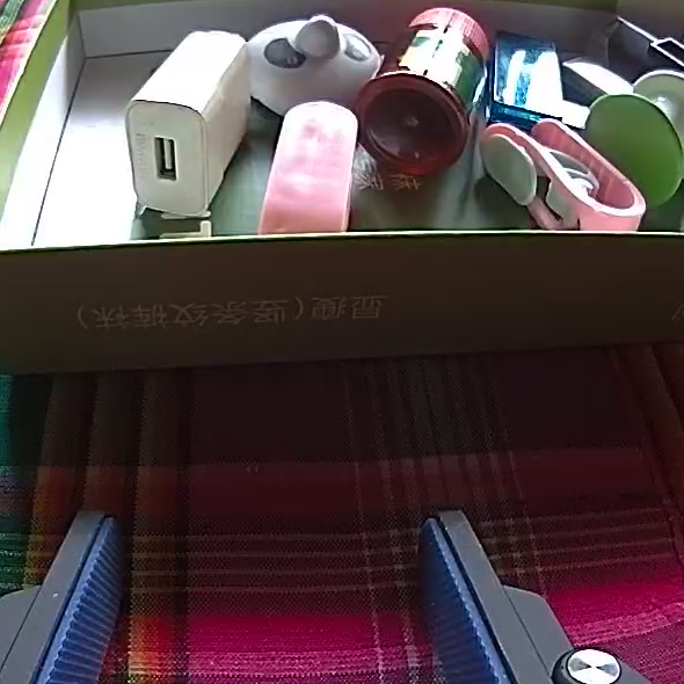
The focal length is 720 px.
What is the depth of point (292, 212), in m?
0.146
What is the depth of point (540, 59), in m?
0.205
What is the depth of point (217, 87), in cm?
16.4
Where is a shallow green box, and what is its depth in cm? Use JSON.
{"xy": [385, 302], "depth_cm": 13.4}
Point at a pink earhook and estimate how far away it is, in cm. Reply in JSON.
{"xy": [570, 174], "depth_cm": 16.7}
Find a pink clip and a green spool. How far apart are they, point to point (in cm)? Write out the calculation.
Pink clip: at (306, 168), depth ≈ 15.2 cm
Green spool: at (663, 133), depth ≈ 16.1 cm
Gap in the image plane ≈ 9.8 cm
Depth gap = 16.1 − 15.2 = 0.9 cm
Total distance = √(gap in the image plane² + depth gap²) = √(9.8² + 0.9²) = 9.8 cm
